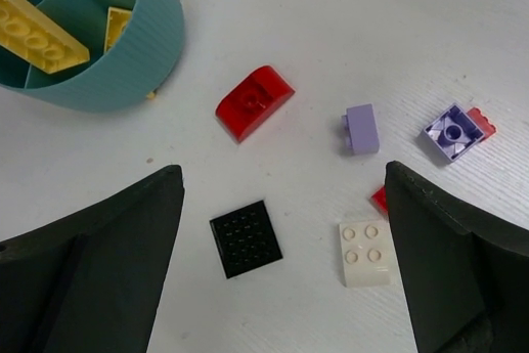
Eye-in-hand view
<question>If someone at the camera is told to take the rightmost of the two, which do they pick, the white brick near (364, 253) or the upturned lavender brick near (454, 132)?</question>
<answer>the upturned lavender brick</answer>
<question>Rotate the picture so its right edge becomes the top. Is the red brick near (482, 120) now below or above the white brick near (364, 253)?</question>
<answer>above</answer>
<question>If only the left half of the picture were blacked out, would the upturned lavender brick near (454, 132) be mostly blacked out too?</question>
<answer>no</answer>
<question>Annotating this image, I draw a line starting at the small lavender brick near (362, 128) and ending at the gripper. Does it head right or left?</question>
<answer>left</answer>
